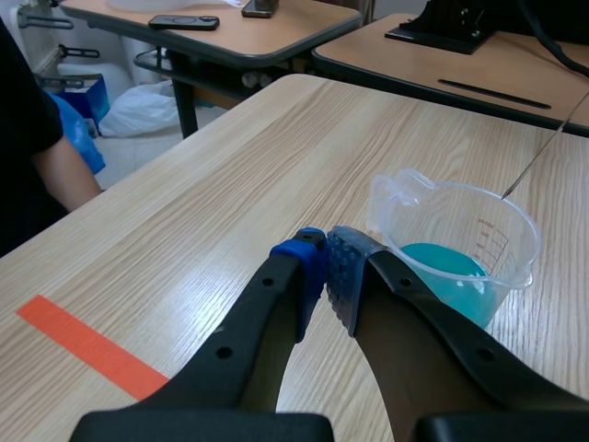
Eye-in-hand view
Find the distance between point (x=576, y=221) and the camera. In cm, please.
~36.3 cm
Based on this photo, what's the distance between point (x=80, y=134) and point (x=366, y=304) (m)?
~1.913 m
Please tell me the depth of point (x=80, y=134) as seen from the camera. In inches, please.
~64.9 in
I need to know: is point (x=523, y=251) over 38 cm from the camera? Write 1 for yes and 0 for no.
0
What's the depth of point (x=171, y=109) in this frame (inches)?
~77.3 in
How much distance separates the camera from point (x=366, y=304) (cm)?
~9.1 cm
